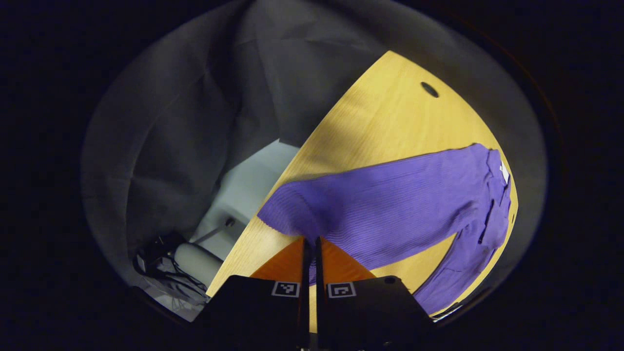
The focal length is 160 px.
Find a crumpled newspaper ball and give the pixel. I can't find the crumpled newspaper ball in this picture.
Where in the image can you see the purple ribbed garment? (x=404, y=204)
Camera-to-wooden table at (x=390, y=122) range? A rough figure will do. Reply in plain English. That's 19 centimetres.
